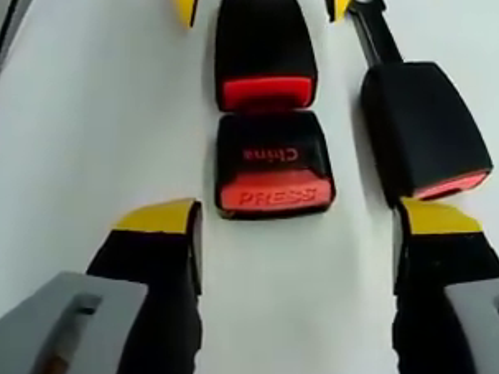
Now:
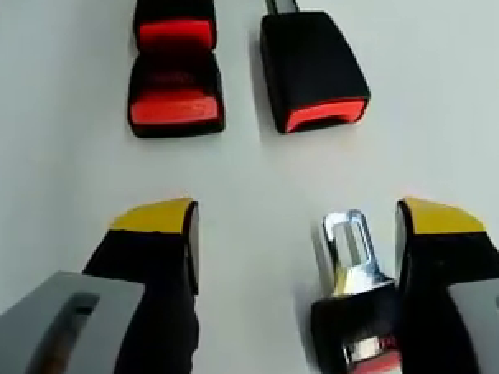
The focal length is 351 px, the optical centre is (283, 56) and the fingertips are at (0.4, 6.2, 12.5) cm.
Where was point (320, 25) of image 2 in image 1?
[433, 80]
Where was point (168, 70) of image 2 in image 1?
[267, 144]
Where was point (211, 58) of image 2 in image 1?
[313, 121]
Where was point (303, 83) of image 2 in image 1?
[422, 151]
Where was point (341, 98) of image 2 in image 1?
[465, 172]
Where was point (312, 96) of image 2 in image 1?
[433, 168]
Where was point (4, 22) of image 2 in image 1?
[36, 35]
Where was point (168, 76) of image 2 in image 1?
[267, 152]
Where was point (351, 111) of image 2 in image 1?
[471, 183]
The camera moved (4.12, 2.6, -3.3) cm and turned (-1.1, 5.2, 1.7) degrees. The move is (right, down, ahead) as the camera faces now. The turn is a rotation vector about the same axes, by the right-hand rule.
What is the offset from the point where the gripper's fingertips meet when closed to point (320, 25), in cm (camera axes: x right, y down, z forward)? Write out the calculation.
Same point in image 1: (433, 80)
Lens distortion: too large to triangulate
Estimated depth ~ 21.1 cm
Right of the camera = (x - centre x) * depth / focal length = (320 - 283) * 21.1 / 351 = 2.2 cm
Down from the camera = (y - centre y) * depth / focal length = (25 - 56) * 21.1 / 351 = -1.9 cm
Offset = (right, down, depth) - fingertips = (2.2, -1.9, 21.1) - (0.4, 6.2, 12.5) = (1.8, -8.1, 8.6) cm
Between the fingers? no
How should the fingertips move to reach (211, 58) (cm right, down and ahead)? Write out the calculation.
Same point in image 1: (313, 121)
Lens distortion: small
Without the rotation = (313, 121) rotated by (1.1, -5.2, -1.7) degrees = (283, 113)
Parallax in x = 283 - 211 = 72 px
Pixels from centre = 283 - 283 = 0 px
Depth = (focal length * move right - pixels from centre * move ahead) / parallax = (351 * 4.12 - 0 * (-3.3)) / 72 = (1446.12 - 0) / 72 = 1446.12 / 72 = 20.1 cm
Right of the camera = (x - centre x) * depth / focal length = (211 - 283) * 20.1 / 351 = -4.1 cm
Down from the camera = (y - centre y) * depth / focal length = (58 - 56) * 20.1 / 351 = 0.1 cm
Offset = (right, down, depth) - fingertips = (-4.1, 0.1, 20.1) - (0.4, 6.2, 12.5) = (-4.5, -6.1, 7.6) cm
Between the fingers? no
